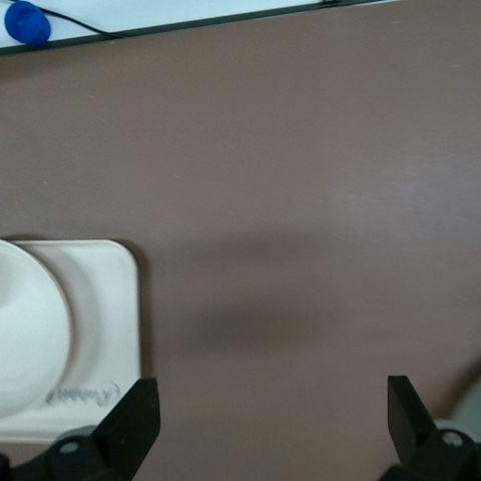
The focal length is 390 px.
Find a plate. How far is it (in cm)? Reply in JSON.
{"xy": [23, 331], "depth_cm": 42.6}
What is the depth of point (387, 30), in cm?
38.2
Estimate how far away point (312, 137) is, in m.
0.39
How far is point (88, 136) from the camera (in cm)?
41.8
